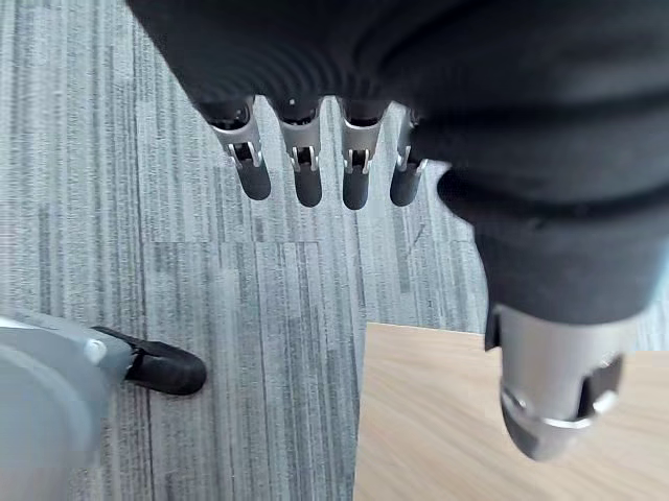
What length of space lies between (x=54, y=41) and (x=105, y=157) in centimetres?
19.3

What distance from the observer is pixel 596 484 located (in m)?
0.261

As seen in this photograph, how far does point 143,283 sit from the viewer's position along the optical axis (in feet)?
1.679

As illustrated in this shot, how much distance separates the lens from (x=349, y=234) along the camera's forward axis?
2.285 ft

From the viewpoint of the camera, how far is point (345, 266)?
2.240 ft

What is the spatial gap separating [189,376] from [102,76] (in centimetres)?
50.4

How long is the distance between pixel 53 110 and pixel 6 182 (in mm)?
128

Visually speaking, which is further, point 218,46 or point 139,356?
point 139,356

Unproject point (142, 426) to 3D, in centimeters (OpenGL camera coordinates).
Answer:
(-31.2, -26.0, -49.0)

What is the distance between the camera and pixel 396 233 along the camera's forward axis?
75.5 cm

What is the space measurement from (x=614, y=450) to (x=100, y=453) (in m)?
0.627

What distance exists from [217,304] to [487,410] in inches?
17.45

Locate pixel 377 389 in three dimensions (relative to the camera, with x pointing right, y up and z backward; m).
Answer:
(0.059, -0.231, -0.558)

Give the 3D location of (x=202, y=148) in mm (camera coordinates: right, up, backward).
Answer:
(-256, 199, -573)

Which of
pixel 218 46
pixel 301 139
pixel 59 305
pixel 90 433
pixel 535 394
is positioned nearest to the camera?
pixel 218 46

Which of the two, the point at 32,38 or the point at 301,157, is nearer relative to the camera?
the point at 301,157

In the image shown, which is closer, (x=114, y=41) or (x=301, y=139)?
(x=301, y=139)

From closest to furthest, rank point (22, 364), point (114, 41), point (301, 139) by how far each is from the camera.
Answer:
point (301, 139), point (22, 364), point (114, 41)

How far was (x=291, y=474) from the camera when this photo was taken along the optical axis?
0.582 metres

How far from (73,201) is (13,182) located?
76 mm

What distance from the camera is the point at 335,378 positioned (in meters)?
0.641

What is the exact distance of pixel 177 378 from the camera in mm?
488

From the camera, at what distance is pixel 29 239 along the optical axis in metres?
0.452
